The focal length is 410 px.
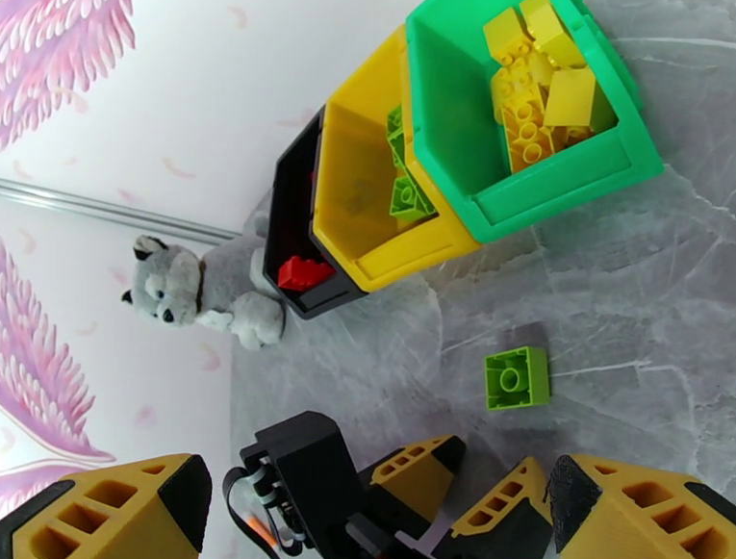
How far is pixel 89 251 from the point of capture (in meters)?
0.70

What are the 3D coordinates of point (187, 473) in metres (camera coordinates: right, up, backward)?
(-0.043, -0.045, -0.080)

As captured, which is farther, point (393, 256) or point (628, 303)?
point (393, 256)

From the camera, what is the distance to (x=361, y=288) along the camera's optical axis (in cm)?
32.6

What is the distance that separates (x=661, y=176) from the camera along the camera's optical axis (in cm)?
16.5

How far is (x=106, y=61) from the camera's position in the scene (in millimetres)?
405

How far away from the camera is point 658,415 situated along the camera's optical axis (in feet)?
0.48

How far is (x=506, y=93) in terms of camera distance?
240mm

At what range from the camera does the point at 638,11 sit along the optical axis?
0.560 feet

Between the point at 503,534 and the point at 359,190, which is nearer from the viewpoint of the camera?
the point at 503,534

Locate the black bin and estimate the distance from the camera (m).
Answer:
(294, 208), 0.444 m

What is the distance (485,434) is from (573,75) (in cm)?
22.3

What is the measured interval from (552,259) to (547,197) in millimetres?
46

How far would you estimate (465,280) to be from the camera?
11.02 inches

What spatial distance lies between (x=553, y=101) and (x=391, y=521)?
26.7 centimetres

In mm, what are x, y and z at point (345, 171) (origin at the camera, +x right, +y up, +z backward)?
(-19, 92, -339)

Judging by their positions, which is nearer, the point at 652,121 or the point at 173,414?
the point at 652,121

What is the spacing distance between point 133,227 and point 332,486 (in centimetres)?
81.1
